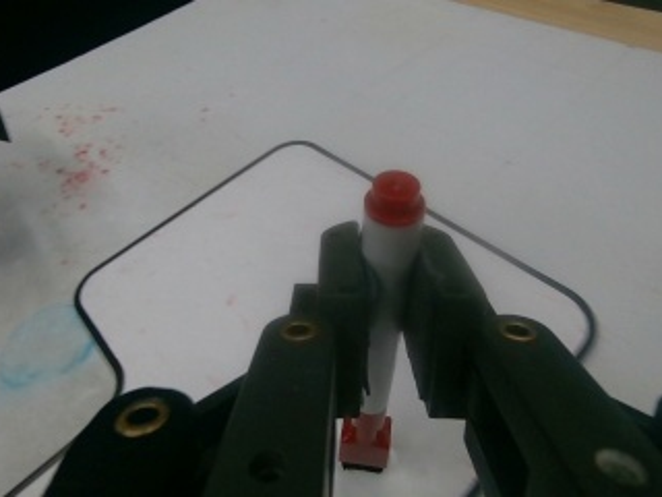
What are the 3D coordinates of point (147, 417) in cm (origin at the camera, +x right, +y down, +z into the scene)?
(-2.5, 2.3, 6.2)

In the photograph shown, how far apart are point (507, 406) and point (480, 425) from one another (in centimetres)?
1.3

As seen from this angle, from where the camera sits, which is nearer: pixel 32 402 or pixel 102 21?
pixel 32 402

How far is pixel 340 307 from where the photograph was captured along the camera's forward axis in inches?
3.06

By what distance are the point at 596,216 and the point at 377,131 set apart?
0.136 m

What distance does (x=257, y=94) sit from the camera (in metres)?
0.337

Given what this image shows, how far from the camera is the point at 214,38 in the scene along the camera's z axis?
1.347 ft

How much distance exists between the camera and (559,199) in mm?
227

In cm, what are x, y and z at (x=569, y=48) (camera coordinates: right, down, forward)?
(17.1, -14.3, 31.4)

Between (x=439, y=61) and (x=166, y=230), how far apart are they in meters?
0.229

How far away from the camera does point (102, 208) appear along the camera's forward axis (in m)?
0.280

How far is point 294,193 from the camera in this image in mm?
257

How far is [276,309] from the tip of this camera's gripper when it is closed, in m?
0.104

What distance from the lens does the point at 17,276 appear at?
254 millimetres

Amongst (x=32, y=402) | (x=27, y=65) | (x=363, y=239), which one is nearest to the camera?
(x=363, y=239)

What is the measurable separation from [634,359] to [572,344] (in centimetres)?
2.3

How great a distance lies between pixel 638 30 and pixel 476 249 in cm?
28.1

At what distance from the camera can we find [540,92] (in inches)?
11.30

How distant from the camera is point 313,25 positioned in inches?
15.62

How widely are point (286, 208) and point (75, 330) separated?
0.398 feet

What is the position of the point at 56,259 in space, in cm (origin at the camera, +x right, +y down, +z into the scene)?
(-15.5, 0.6, 25.8)

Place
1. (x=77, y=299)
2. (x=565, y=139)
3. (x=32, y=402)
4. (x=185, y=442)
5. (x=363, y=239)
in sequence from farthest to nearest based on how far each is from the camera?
(x=565, y=139)
(x=77, y=299)
(x=32, y=402)
(x=363, y=239)
(x=185, y=442)

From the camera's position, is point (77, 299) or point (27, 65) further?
point (27, 65)

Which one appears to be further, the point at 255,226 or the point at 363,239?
the point at 255,226

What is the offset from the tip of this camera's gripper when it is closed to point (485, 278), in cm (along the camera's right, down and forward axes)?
(5.7, 0.7, 8.8)

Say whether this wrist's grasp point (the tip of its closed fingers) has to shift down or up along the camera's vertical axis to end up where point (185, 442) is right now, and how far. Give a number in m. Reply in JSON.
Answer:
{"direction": "down", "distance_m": 0.018}

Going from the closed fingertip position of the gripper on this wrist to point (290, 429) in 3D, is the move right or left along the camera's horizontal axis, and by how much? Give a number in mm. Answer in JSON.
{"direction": "left", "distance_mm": 17}
